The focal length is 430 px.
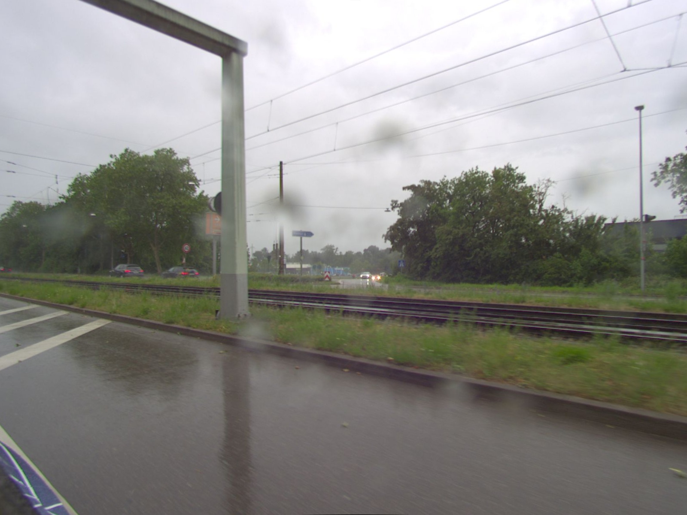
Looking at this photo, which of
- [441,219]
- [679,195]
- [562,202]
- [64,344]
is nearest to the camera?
[64,344]

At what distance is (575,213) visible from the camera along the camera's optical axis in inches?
1505

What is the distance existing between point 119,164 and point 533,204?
195ft

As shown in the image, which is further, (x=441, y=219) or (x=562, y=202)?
(x=441, y=219)

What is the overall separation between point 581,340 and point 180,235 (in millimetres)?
70586

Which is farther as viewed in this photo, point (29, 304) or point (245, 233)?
point (29, 304)

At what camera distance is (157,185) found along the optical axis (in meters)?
61.4

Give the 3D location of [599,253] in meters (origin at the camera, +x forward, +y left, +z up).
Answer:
(32.89, -20.09, 0.30)

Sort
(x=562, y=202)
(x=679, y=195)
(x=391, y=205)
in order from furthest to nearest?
(x=391, y=205) → (x=562, y=202) → (x=679, y=195)

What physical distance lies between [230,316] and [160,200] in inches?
2243

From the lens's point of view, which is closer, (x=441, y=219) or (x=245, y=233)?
(x=245, y=233)

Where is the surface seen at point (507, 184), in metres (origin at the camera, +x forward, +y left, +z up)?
(43.94, -17.10, 7.39)

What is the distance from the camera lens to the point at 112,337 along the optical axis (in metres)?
12.1

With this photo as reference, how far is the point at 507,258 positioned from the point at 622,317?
26702mm

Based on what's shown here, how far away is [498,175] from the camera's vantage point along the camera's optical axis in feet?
142

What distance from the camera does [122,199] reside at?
64.4 metres

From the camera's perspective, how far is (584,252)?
1430 inches

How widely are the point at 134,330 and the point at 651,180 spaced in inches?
1143

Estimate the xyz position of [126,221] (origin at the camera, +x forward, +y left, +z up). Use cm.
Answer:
(6099, 3034, 491)

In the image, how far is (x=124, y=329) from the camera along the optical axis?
10.5 metres

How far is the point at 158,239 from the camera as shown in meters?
67.1

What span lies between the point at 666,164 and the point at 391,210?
29311mm

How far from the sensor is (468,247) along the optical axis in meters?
38.8
